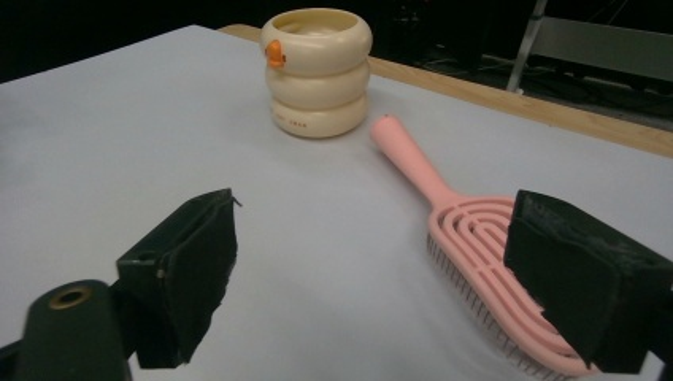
Which way, right or left, should you tell someone standing in front of the camera and facing it to turn so the pink vented hairbrush is straight ahead? Return JSON.
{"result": "left"}
Assuming grippers parked at each side edge of the image and the closer one picks things up, will the right gripper pick up the pink vented hairbrush? Return JSON.
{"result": "yes"}
